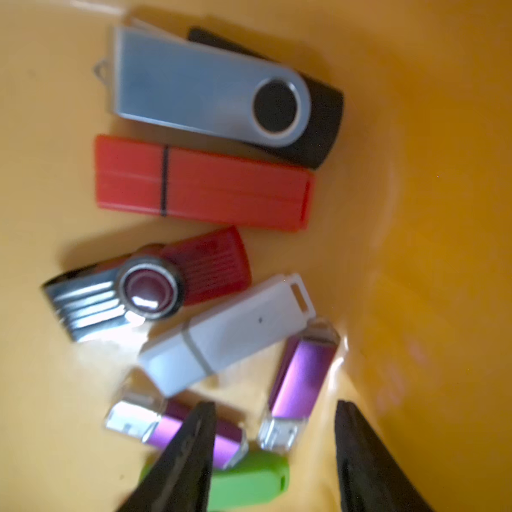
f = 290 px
Relative to the gripper's current aim, how far over and up or down is the purple drive at 164,426? Reply in plain English.

Adjust 1.4 inches to the left and 0.2 inches down.

Looking at the wrist camera feed, what's the up/down separation between the green drive at 248,481 and the gripper's pointing line? Reply in plain English.

Target offset 1.5 inches down.

How far must I translate sideways so my jaws align with the green drive at 248,481? Reply in plain English.

For the green drive at 248,481: 0.3 inches to the left.

Please report the distance between the lens and the purple drive at 164,426. Reply in plain English.

Looks like 3.9 inches.

